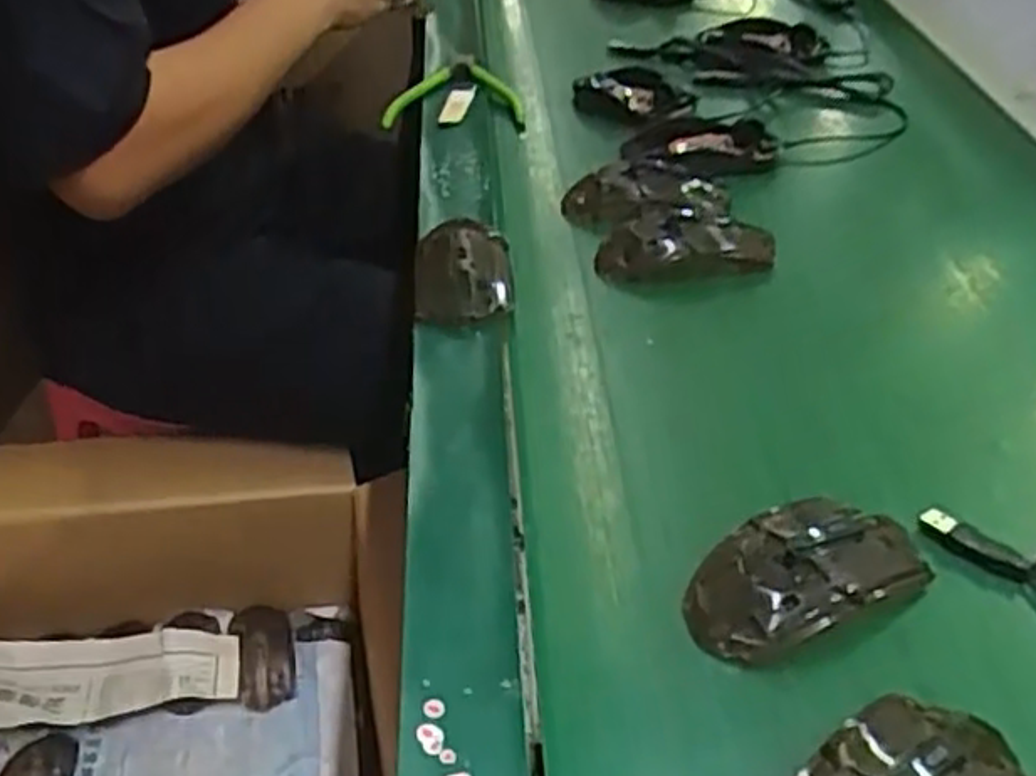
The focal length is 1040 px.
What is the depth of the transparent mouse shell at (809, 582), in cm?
44.3
